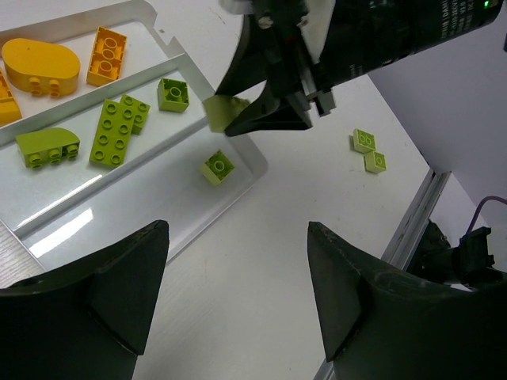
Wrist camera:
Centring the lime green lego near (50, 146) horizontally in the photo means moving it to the right.
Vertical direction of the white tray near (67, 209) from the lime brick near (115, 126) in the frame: down
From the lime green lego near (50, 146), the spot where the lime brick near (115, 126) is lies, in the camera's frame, 4.6 centimetres right, 2.5 centimetres up and 3.4 centimetres forward.
